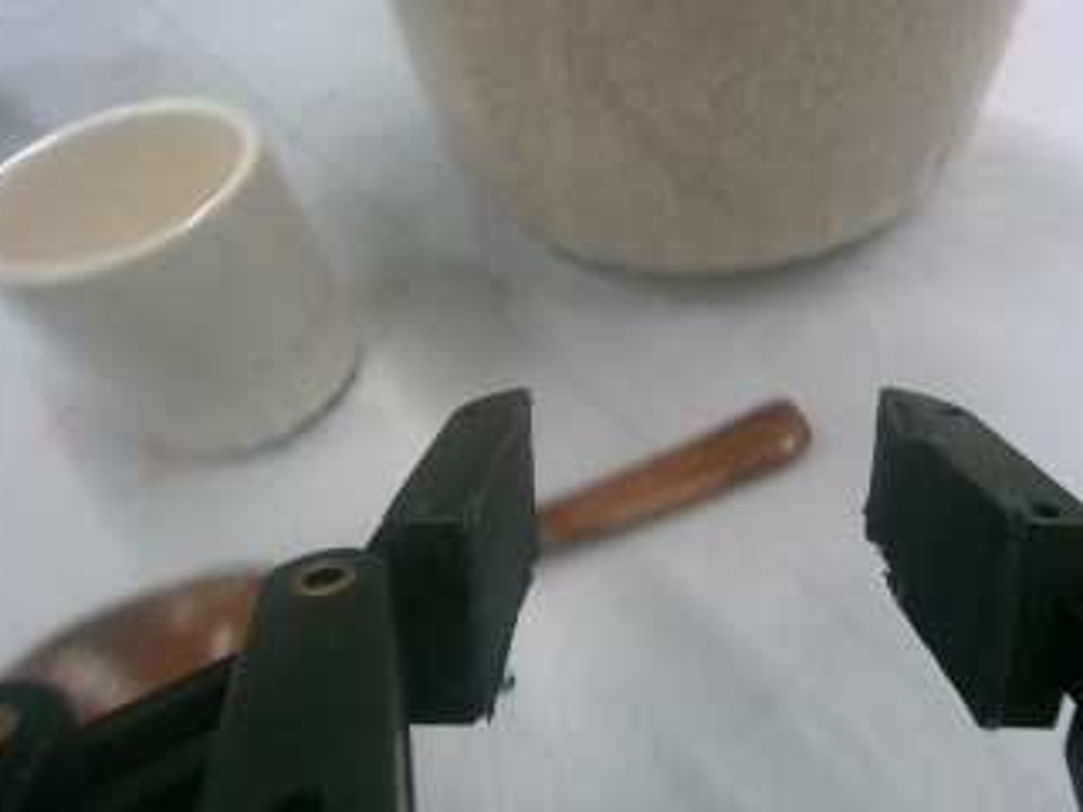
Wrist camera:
What is the length of the small white cup at <187, 296> at its widest or tallest, whichever is longer?
a: 2.3 inches
b: 3.4 inches
=> b: 3.4 inches
Find the depth of the small white cup at <187, 296>.
a: 6.0 inches
b: 1.3 inches
c: 2.8 inches
d: 12.9 inches
=> a: 6.0 inches
